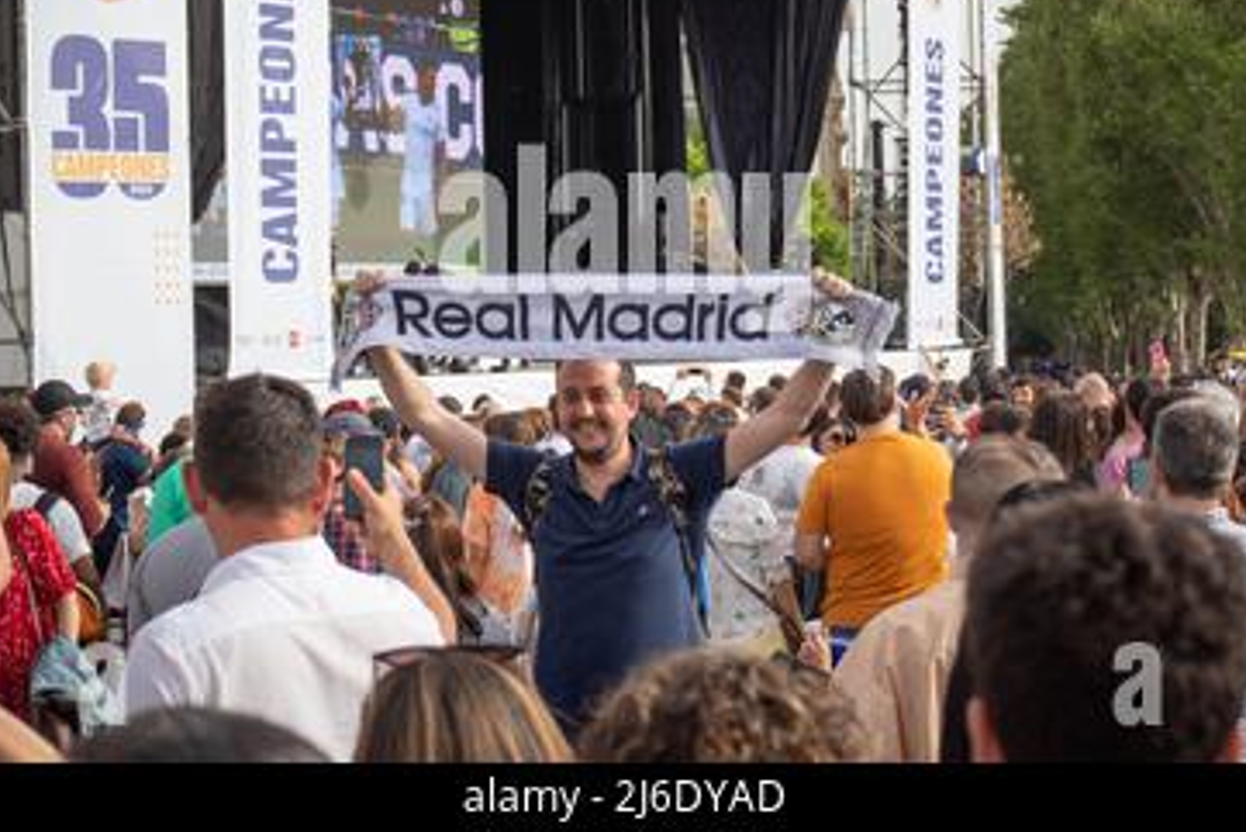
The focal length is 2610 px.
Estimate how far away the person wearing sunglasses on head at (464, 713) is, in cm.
281.2
